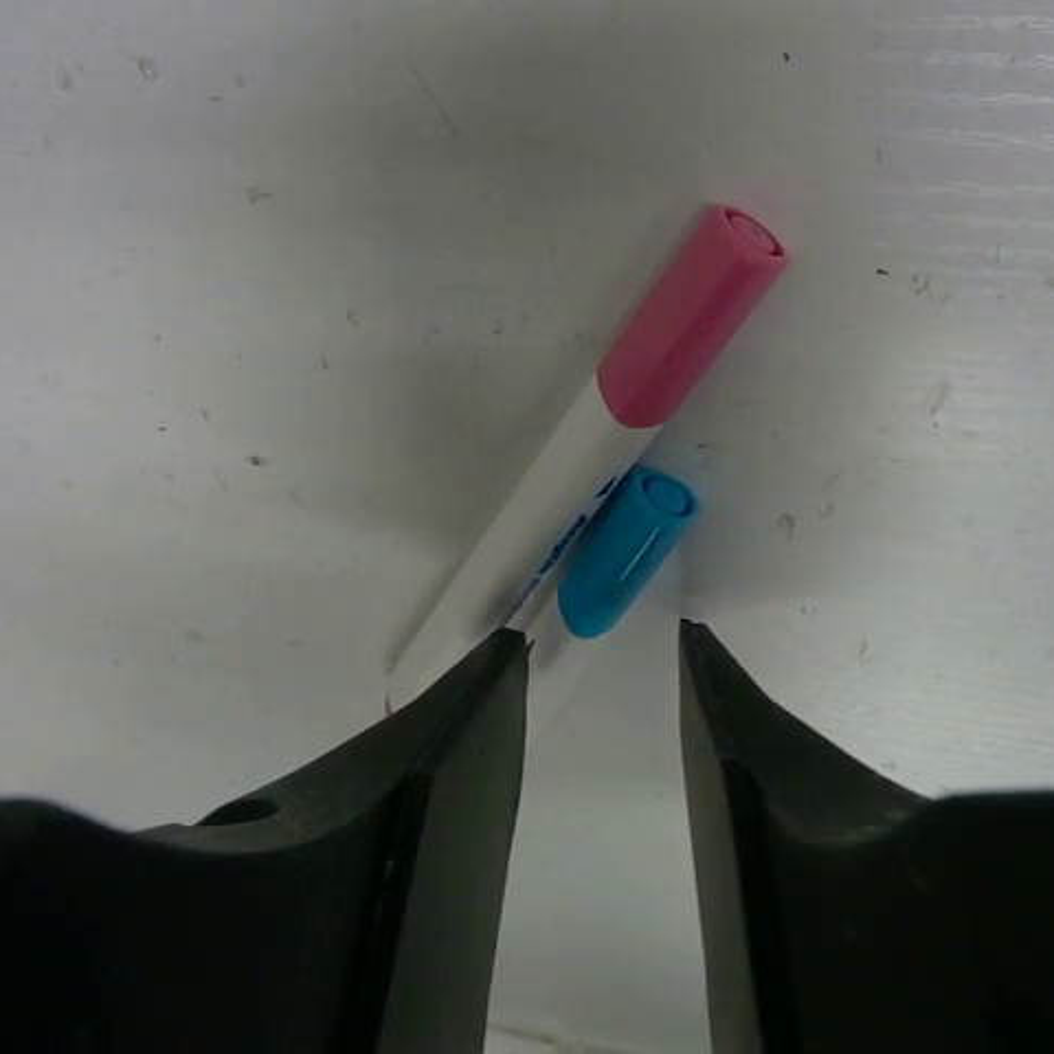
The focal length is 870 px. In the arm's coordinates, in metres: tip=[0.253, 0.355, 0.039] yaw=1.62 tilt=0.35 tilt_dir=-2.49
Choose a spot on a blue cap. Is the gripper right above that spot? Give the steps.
Blue cap: pixel (651, 510)
Where the gripper would land: (606, 634)
Error right in the image ~ 0.008 m
Error up in the image ~ 0.026 m
Image right, in the arm's axes = (cos(yaw), sin(yaw)) = (cos(1.62), sin(1.62)) = (-0.049, 0.999)
Image up, in the arm's axes = (-sin(yaw), cos(yaw)) = (-0.999, -0.049)
Move = error right * image right + error up * image up = 0.008 * (-0.049, 0.999) + 0.026 * (-0.999, -0.049) = (-0.026, 0.007) m
New position = tip + move = (0.253, 0.355) + (-0.026, 0.007) = (0.227, 0.362) m
Length of the move = sqrt((-0.026)**2 + 0.007**2) = 0.027 m
Lined up (within 0.02 m)? 0.027 >= 0.02, so no
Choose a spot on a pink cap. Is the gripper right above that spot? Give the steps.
Pink cap: pixel (727, 264)
Where the gripper would land: (606, 634)
Error right in the image ~ 0.018 m
Error up in the image ~ 0.065 m
Image right, in the arm's axes = (cos(yaw), sin(yaw)) = (cos(1.62), sin(1.62)) = (-0.049, 0.999)
Image up, in the arm's axes = (-sin(yaw), cos(yaw)) = (-0.999, -0.049)
Move = error right * image right + error up * image up = 0.018 * (-0.049, 0.999) + 0.065 * (-0.999, -0.049) = (-0.066, 0.015) m
New position = tip + move = (0.253, 0.355) + (-0.066, 0.015) = (0.187, 0.370) m
Length of the move = sqrt((-0.066)**2 + 0.015**2) = 0.068 m
Lined up (within 0.02 m)? 0.068 >= 0.02, so no
